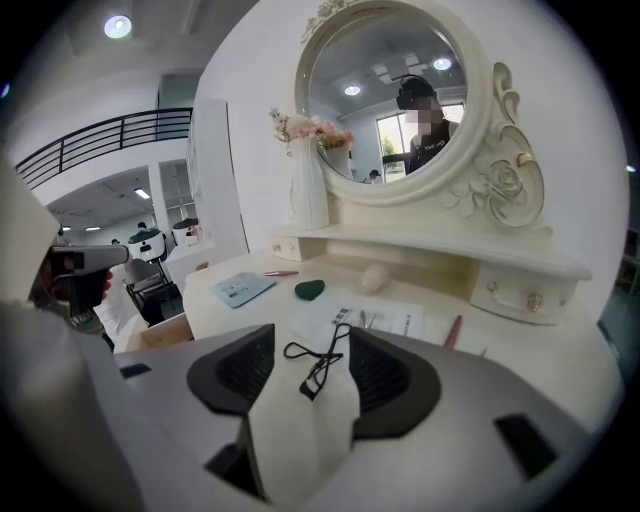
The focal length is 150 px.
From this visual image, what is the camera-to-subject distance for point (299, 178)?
0.360 meters

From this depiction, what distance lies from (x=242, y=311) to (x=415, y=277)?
12.71 inches

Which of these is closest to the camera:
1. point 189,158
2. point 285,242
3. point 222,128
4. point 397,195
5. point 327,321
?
point 327,321

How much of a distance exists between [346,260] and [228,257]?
0.974 m

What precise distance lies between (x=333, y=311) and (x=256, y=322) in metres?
0.116

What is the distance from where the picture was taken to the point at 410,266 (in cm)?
30.3

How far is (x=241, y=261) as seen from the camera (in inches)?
20.06

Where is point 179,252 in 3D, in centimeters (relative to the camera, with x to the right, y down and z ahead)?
(-109.6, -3.0, 100.0)

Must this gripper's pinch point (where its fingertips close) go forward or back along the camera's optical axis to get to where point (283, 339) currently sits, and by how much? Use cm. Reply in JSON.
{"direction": "forward", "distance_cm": 6.8}

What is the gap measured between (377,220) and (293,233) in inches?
8.61

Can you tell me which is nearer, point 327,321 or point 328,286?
point 327,321

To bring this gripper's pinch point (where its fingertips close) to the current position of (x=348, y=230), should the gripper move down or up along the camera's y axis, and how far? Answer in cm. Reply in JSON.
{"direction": "up", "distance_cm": 10.9}

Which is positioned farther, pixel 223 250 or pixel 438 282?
pixel 223 250

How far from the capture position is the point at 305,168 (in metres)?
0.345

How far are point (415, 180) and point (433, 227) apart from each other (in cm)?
10.1

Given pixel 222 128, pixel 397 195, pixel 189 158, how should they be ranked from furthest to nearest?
pixel 189 158 → pixel 222 128 → pixel 397 195

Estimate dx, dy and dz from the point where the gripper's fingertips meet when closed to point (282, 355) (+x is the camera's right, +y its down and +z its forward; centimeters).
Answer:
(-2.8, 6.0, 4.5)

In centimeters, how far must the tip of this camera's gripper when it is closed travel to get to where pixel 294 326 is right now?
9.8

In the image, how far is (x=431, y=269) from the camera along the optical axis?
0.272 metres

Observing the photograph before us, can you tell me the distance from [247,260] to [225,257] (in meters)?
0.668

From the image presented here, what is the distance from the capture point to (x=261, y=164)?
0.647 meters

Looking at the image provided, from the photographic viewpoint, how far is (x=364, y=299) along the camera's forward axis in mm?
223

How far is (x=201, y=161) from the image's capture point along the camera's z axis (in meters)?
0.780

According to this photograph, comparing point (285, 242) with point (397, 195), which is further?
point (285, 242)

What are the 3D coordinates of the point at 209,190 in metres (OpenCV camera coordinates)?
(-0.708, -0.449, 0.866)

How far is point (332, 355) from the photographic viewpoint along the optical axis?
14.4 cm

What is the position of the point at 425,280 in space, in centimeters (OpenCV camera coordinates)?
(20.8, 4.5, 24.0)
